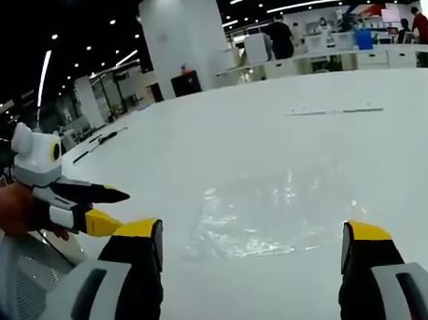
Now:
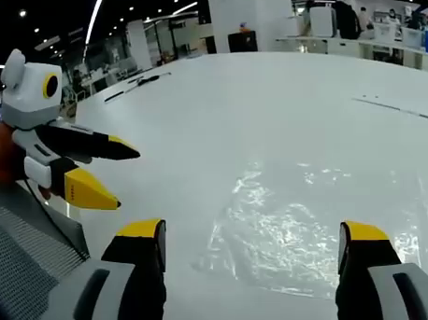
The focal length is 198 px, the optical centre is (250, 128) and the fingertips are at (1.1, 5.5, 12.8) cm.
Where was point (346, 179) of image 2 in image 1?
[289, 180]
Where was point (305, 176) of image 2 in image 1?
[257, 185]
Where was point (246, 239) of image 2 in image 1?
[219, 233]
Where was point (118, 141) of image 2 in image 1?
[112, 188]
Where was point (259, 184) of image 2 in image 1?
[220, 196]
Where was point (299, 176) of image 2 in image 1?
[252, 186]
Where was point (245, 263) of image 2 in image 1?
[222, 249]
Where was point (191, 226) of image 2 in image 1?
[172, 236]
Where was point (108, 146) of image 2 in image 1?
[105, 192]
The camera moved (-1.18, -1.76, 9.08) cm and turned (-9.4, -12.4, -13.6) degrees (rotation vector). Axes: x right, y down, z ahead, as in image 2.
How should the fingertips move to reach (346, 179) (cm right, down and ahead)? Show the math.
Match in image 1: (289, 180)
Lens distortion: too large to triangulate
Depth: about 22.9 cm
Right of the camera: about 12.4 cm
Down from the camera: about 6.7 cm
From the fingertips = (right, down, depth) - fingertips = (12.4, 6.7, 22.9) - (1.1, 5.5, 12.8) = (11.3, 1.2, 10.1) cm
Between the fingers? no
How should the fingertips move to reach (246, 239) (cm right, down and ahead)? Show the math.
Match in image 1: (219, 233)
Lens distortion: large, but it mostly cancels out here
Without the rotation = (219, 233) rotated by (9.4, 12.4, 13.6) degrees = (244, 189)
Parallax in y = 189 - 239 = -50 px
Pixels from centre = 189 - 128 = 61 px
Depth = (focal length * move down - pixels from centre * move ahead) / parallax = (198 * (-1.76) - 61 * 9.08) / (-50) = (-348.48 - 553.88) / (-50) = -902.36 / (-50) = 18.0 cm
Right of the camera: about -0.4 cm
Down from the camera: about 11.4 cm
From the fingertips = (right, down, depth) - fingertips = (-0.4, 11.4, 18.0) - (1.1, 5.5, 12.8) = (-1.5, 5.9, 5.2) cm
Between the fingers? no
